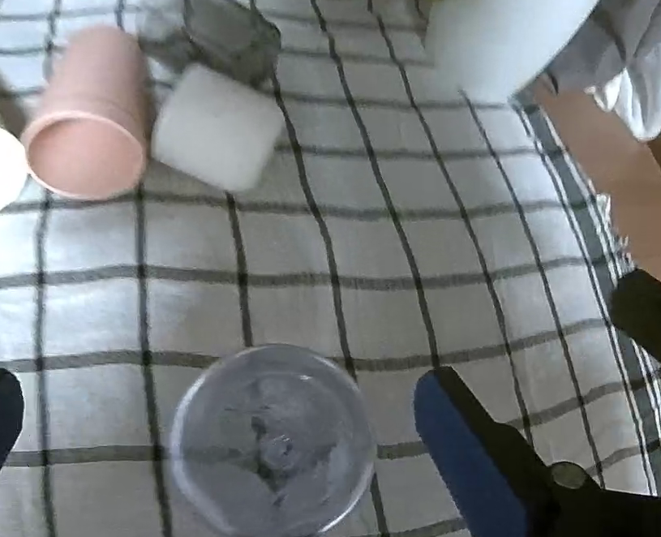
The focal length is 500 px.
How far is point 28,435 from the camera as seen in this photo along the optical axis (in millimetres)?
219

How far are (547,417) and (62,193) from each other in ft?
1.179

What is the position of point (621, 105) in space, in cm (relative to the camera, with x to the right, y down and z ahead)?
(37.6, -18.8, 52.4)

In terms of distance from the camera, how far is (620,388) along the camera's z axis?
350 mm

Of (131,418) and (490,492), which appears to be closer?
(490,492)

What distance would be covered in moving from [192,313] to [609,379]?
322mm

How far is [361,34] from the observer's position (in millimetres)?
436

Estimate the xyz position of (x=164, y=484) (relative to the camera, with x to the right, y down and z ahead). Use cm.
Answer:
(-8.1, 11.5, 23.4)

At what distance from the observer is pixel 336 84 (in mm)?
395

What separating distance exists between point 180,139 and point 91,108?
56mm

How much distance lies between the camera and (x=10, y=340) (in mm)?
236

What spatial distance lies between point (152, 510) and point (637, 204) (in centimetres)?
52.7

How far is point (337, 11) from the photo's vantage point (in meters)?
0.443

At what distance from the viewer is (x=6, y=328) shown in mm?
238

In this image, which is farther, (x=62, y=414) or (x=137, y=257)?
(x=137, y=257)

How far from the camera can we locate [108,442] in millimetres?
233

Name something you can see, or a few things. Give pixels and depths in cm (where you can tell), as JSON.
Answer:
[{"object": "white cup", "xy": [215, 129], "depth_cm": 27.4}, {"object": "pink cup", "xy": [89, 129]}, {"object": "checked cloth", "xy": [191, 251], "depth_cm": 29.4}, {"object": "white plant pot", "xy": [508, 23], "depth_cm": 36.0}, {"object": "grey glass", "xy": [229, 36]}, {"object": "clear glass cup", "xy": [273, 441]}]

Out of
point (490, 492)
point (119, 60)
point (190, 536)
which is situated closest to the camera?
point (490, 492)
